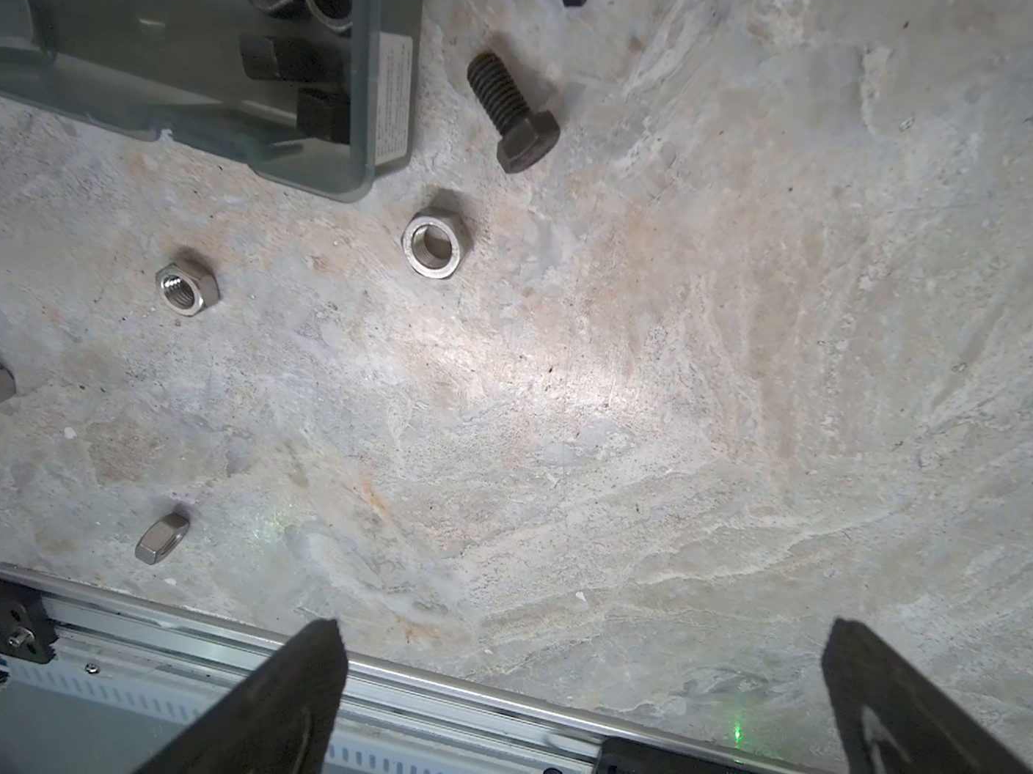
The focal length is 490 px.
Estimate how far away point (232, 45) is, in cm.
18.2
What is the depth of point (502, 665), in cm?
32.2
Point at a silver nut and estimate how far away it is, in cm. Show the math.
Position in the image: (187, 284)
Edges: (163, 298), (212, 274)
Size in pixels = √((212 − 163)² + (298 − 274)²) = 55 px
True size ≈ 2.5 cm
Depth = focal length × true size ÷ size in pixels = 490 × 2.5 ÷ 55 = 22.3 cm
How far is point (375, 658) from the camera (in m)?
0.337
